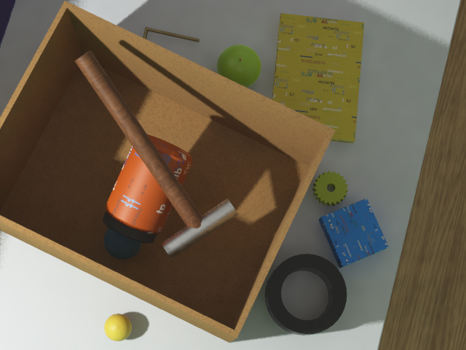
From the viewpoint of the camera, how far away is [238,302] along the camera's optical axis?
1.463 m

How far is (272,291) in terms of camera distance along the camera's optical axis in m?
1.424

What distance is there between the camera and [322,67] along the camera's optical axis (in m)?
1.529

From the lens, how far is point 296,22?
1.541 meters

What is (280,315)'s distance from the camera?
141.8cm

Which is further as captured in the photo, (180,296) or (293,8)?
(293,8)

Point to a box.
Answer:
(353, 232)

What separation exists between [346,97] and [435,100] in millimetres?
143

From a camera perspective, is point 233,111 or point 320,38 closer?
point 233,111

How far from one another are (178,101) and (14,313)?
15.74 inches

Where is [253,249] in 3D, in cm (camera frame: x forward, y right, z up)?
(148.0, 3.1, -11.2)

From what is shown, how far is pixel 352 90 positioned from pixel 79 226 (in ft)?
1.528

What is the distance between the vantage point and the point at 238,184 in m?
1.498

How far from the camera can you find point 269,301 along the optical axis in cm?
142.1

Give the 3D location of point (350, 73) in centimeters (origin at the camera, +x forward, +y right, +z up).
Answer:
(153.0, 18.3, 15.8)

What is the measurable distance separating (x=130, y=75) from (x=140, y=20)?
10.6cm

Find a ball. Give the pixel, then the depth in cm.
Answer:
[120,245], 141.7 cm

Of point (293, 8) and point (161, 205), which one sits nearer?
point (161, 205)

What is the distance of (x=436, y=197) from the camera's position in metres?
2.186
